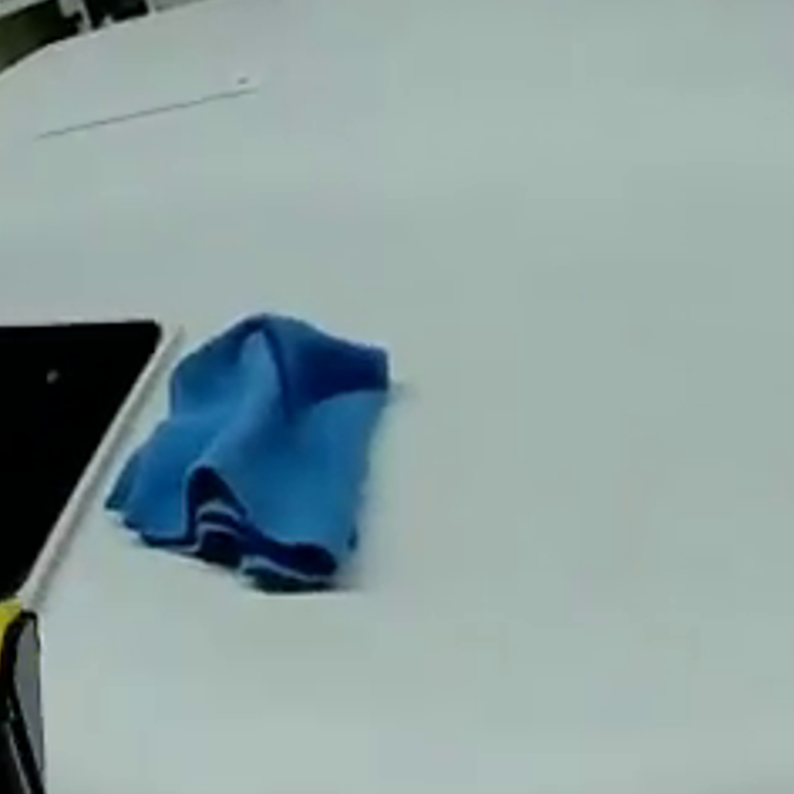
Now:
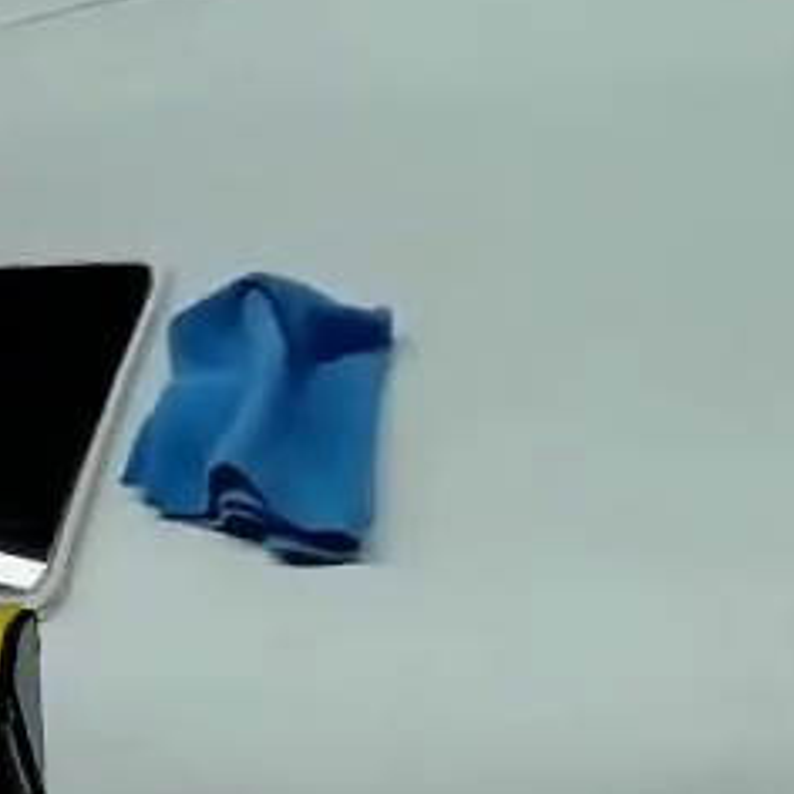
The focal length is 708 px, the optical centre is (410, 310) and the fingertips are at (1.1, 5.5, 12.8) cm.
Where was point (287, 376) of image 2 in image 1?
[279, 406]
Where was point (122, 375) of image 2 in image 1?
[122, 414]
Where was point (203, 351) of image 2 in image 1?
[201, 387]
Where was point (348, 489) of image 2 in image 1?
[332, 508]
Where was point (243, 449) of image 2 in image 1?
[227, 458]
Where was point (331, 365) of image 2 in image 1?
[325, 402]
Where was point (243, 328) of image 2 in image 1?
[241, 364]
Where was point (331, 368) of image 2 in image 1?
[324, 405]
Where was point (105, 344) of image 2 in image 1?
[109, 390]
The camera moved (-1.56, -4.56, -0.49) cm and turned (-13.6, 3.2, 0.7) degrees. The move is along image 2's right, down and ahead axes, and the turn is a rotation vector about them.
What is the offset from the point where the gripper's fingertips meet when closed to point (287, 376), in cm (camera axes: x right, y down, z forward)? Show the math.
In image 1: (279, 406)
Lens distortion: small
With the camera's turn undone = (279, 406) rotated by (13.6, -3.2, -0.7) degrees = (238, 239)
Parallax in y = 239 - 376 = -137 px
Pixels from centre = 239 - 310 = -71 px
Depth = (focal length * move down - pixels from centre * move ahead) / parallax = (708 * (-4.56) - (-71) * (-0.49)) / (-137) = (-3228.48 - 34.79) / (-137) = -3263.27 / (-137) = 23.8 cm
Right of the camera = (x - centre x) * depth / focal length = (287 - 410) * 23.8 / 708 = -4.1 cm
Down from the camera = (y - centre y) * depth / focal length = (376 - 310) * 23.8 / 708 = 2.2 cm
Offset = (right, down, depth) - fingertips = (-4.1, 2.2, 23.8) - (1.1, 5.5, 12.8) = (-5.2, -3.3, 11.0) cm
Would the fingertips close on that exact spot? no
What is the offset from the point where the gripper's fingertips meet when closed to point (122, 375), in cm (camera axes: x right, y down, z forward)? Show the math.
In image 1: (122, 414)
Lens distortion: large, but it mostly cancels out here
With the camera's turn undone = (122, 414) rotated by (13.6, -3.2, -0.7) degrees = (77, 249)
Parallax in y = 249 - 375 = -126 px
Pixels from centre = 249 - 310 = -61 px
Depth = (focal length * move down - pixels from centre * move ahead) / parallax = (708 * (-4.56) - (-61) * (-0.49)) / (-126) = (-3228.48 - 29.89) / (-126) = -3258.37 / (-126) = 25.9 cm
Right of the camera ~ -11.2 cm
Down from the camera ~ 2.5 cm
Offset = (right, down, depth) - fingertips = (-11.2, 2.5, 25.9) - (1.1, 5.5, 12.8) = (-12.3, -3.0, 13.1) cm
Would the fingertips close on that exact spot? no
